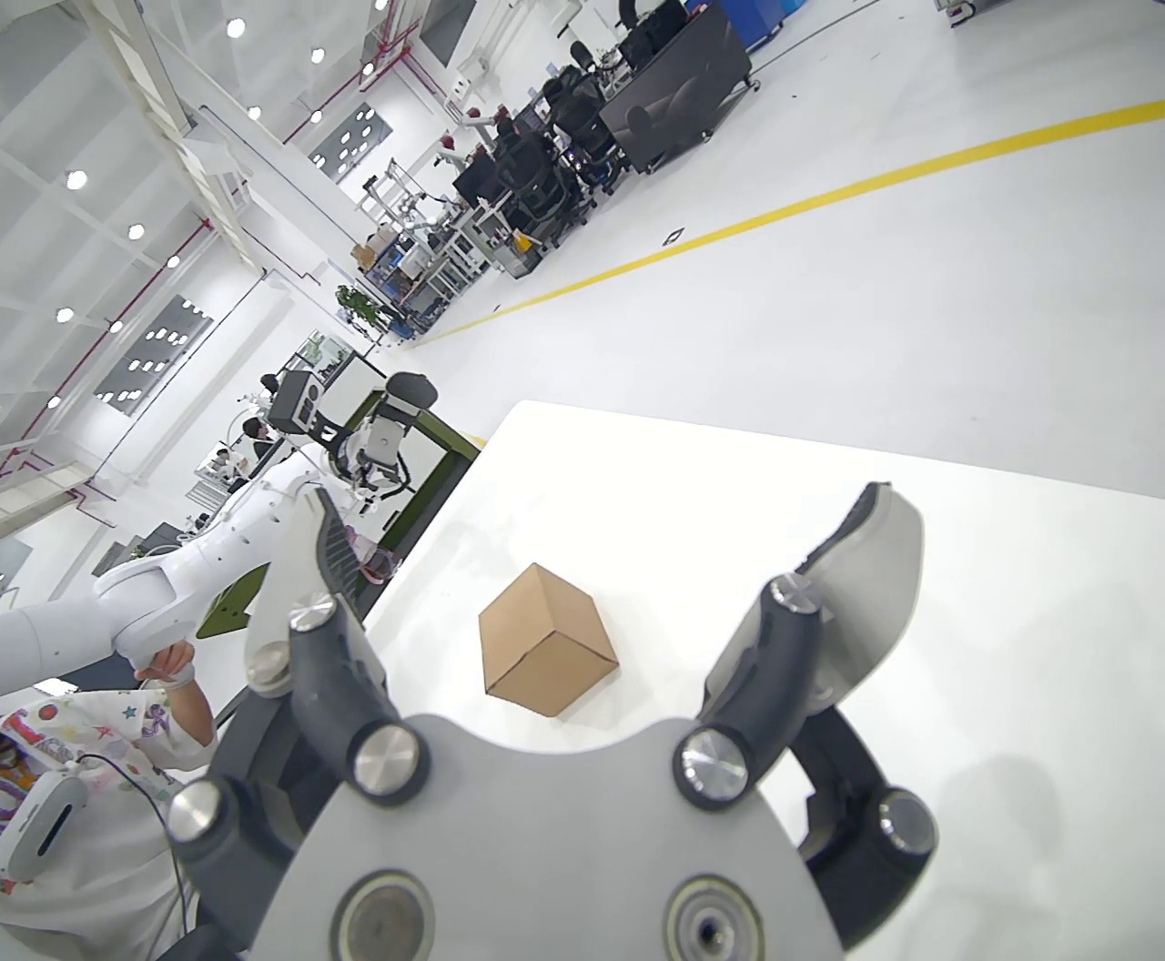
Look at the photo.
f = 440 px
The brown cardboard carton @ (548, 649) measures 0.121 metres across.
